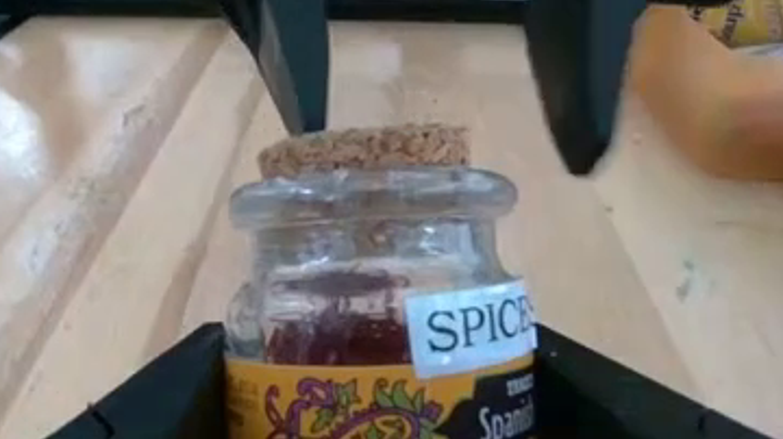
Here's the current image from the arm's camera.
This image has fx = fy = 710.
How far are the tips of the gripper jaws from the spice jar seen at (379,387), in mm? A rough figure will do. Leave out the unit. 30
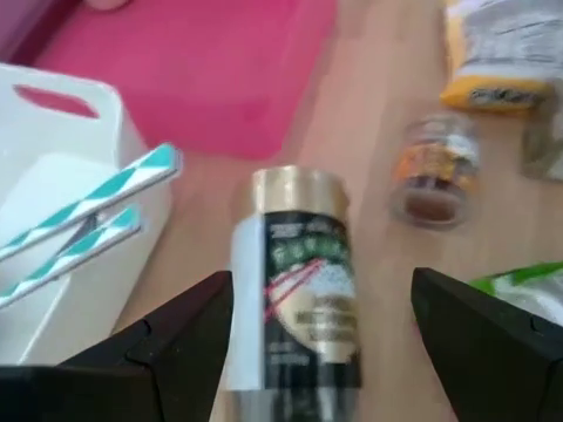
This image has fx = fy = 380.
How far are the tips of the gripper jaws from the spice jar seen at (303,264), in mm? A rough figure will do. Leave out the unit. 44
